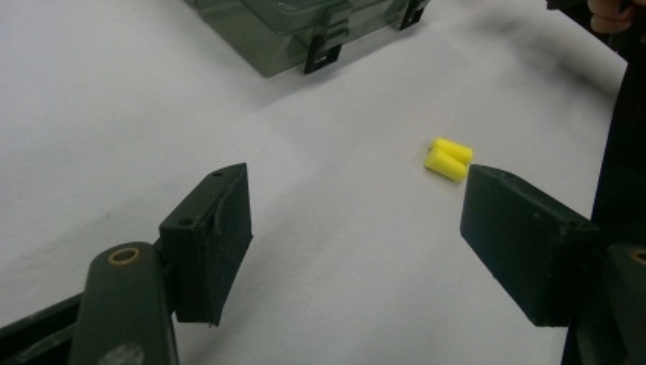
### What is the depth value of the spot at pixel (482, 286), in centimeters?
I'd estimate 16.8cm.

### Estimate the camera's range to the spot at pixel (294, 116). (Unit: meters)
0.183m or so.

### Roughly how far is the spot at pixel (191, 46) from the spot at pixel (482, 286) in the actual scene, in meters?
About 0.202m apart.

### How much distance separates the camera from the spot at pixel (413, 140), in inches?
Looks like 8.2in.

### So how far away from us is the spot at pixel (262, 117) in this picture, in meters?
About 0.175m.

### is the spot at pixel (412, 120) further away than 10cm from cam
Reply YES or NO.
YES

